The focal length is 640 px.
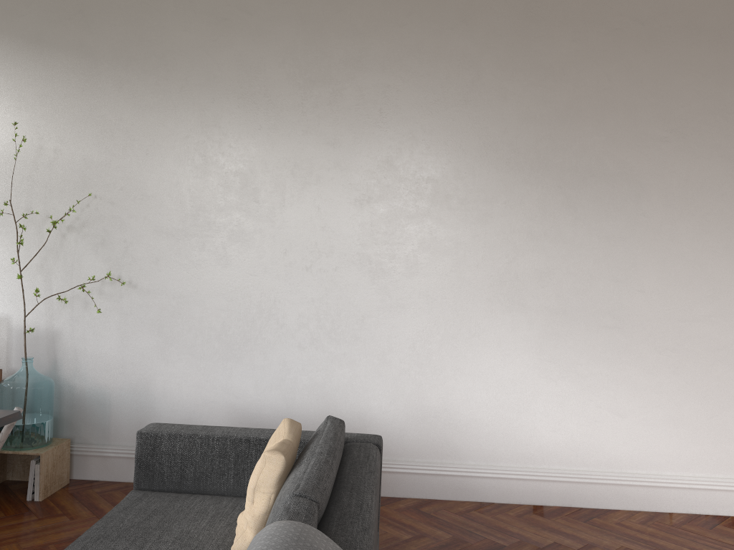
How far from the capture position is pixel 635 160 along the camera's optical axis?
13.5 feet

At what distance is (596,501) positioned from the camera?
417 centimetres

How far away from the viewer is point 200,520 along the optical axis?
108 inches

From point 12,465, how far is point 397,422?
258cm

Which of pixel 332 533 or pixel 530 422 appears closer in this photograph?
pixel 332 533

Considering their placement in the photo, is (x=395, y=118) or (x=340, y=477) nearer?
(x=340, y=477)

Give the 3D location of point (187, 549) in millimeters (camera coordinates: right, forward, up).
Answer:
(-695, 2461, -1011)

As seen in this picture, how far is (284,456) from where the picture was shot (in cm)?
241

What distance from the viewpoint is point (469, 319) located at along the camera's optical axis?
165 inches

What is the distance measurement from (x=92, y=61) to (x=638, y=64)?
11.8ft

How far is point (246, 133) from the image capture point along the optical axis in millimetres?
4217

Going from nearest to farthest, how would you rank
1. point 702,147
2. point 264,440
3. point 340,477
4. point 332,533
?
point 332,533 < point 340,477 < point 264,440 < point 702,147

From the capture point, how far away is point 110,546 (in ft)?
8.05

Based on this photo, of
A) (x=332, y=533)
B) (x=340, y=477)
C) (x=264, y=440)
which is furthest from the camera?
(x=264, y=440)

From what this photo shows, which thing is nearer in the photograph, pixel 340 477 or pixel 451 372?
pixel 340 477

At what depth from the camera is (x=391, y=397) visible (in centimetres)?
423

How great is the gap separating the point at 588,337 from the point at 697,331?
70 centimetres

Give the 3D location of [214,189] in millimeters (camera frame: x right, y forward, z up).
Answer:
(-1016, 4240, 664)

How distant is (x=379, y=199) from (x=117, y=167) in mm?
1774

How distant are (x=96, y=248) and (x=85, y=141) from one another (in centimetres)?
72

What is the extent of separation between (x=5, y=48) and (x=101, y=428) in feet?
8.68

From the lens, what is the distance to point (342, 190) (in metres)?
4.20

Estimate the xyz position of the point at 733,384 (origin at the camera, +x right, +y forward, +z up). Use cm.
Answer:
(238, 413, -62)
